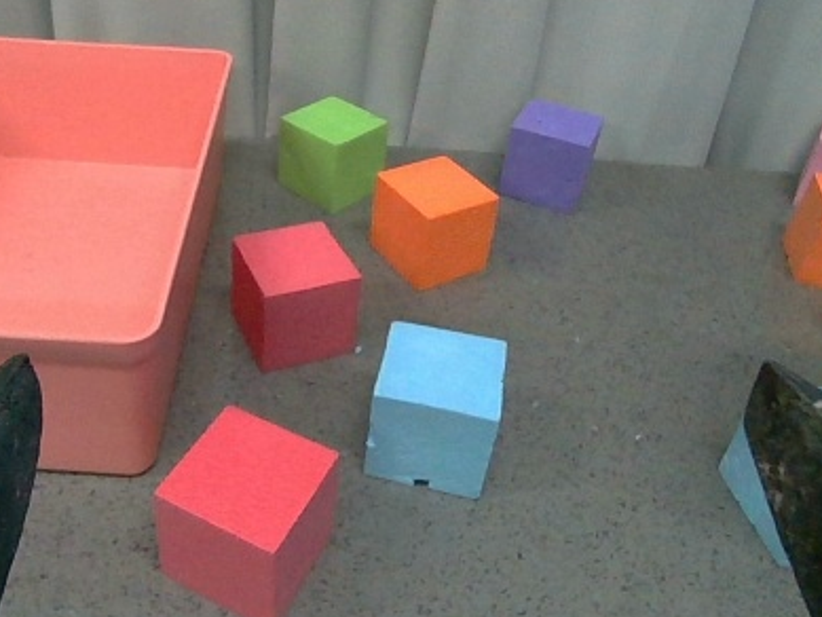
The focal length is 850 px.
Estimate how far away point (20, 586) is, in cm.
37.9
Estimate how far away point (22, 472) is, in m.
0.092
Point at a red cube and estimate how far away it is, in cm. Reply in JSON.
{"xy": [248, 501], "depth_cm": 35.3}
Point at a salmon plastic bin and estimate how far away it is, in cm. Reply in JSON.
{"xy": [3, 199], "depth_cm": 64.5}
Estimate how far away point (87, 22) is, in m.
0.714
